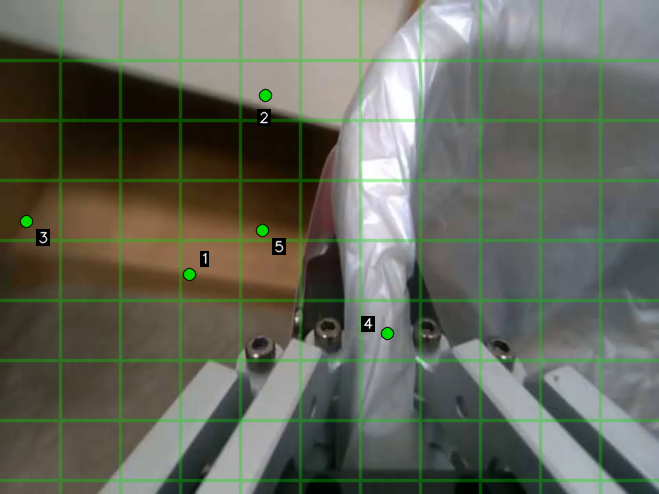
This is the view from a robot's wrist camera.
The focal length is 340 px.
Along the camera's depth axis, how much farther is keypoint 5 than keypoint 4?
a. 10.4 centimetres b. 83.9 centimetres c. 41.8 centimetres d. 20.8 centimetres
c

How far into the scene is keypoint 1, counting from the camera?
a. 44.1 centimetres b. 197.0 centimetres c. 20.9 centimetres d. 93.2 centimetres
a

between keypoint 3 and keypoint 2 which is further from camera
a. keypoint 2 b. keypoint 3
b

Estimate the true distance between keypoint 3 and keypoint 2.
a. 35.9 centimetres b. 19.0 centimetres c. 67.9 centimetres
a

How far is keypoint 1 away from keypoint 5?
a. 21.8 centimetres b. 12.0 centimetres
b

